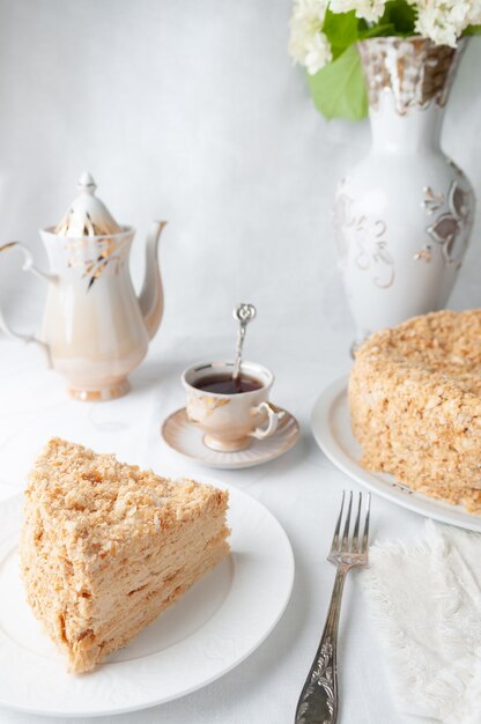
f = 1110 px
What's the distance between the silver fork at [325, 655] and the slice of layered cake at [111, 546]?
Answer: 147 millimetres
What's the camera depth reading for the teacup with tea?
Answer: 851 millimetres
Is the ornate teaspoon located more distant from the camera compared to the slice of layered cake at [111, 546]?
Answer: yes
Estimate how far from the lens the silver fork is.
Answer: 678 millimetres
